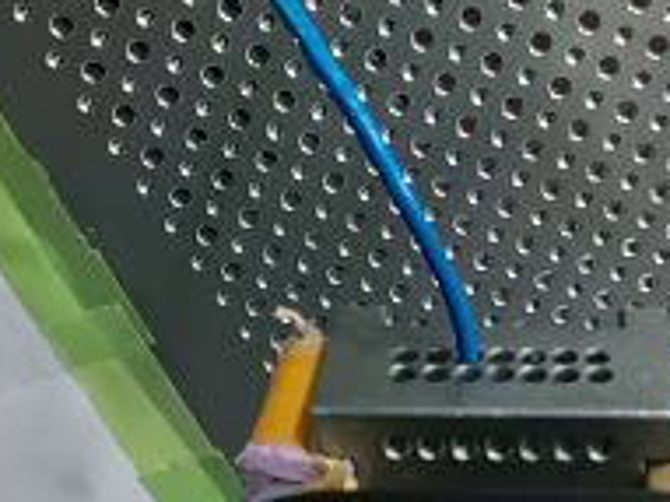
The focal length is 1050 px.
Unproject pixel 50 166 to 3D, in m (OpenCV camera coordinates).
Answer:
(-0.112, -0.034, 0.445)

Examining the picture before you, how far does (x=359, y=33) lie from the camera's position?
0.40 meters

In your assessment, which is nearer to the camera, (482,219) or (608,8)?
(608,8)

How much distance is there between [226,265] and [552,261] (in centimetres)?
13.9

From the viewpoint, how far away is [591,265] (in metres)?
0.45

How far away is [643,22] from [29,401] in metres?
0.33

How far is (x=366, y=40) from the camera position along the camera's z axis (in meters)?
0.40

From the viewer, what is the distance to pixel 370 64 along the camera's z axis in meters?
0.41

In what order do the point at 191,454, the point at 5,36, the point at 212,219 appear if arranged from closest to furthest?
the point at 5,36 < the point at 212,219 < the point at 191,454

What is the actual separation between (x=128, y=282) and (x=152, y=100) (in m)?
0.09

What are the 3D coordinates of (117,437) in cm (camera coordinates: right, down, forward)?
(-10.0, 8.7, 51.9)

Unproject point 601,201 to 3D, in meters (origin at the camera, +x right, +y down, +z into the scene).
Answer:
(0.109, -0.020, 0.425)

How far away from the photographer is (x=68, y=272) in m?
0.47

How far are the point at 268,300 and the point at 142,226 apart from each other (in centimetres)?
6.1

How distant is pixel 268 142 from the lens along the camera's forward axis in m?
0.43

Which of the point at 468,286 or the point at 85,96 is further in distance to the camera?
the point at 468,286

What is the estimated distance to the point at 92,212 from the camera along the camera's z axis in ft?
1.49

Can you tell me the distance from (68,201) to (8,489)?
0.17 m

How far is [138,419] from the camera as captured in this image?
0.51 m

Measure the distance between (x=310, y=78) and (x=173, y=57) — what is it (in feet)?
0.17

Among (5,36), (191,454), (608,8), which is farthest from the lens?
(191,454)

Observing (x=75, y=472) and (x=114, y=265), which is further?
(x=75, y=472)

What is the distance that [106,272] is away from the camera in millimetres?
469
